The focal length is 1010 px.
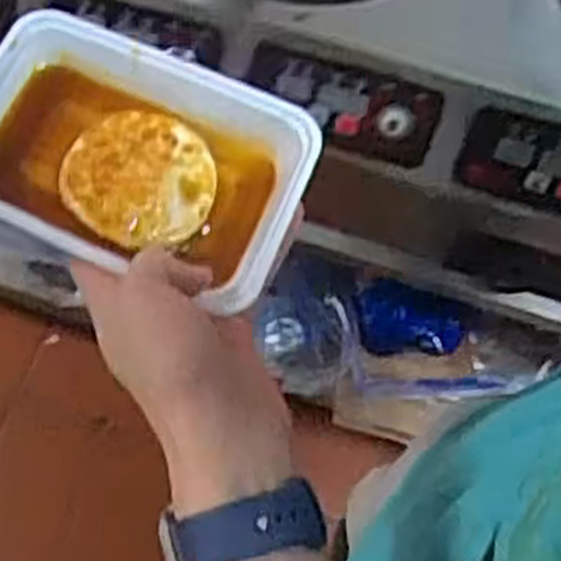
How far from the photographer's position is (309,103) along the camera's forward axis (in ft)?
2.754

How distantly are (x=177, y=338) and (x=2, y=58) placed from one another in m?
0.194

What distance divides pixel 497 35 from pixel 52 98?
1.908ft

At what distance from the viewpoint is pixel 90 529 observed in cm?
138.0

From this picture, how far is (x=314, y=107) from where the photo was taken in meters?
0.837

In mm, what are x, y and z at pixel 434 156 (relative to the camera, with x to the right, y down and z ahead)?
(125, -103, 846)

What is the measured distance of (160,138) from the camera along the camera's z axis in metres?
0.502

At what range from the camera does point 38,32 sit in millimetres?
499

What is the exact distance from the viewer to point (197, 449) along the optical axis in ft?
1.303

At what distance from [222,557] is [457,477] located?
16.0 centimetres

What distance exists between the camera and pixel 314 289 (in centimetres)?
128.2

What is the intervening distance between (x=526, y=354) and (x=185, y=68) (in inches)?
34.67

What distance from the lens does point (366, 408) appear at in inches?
54.07

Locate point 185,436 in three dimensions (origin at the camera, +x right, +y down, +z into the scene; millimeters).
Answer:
(-37, 60, 397)

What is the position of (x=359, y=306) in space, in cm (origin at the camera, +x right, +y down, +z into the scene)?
(9.5, 2.9, 127.7)

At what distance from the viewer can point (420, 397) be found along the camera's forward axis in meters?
1.326

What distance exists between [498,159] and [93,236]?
0.454 metres

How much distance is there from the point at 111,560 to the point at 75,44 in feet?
3.365
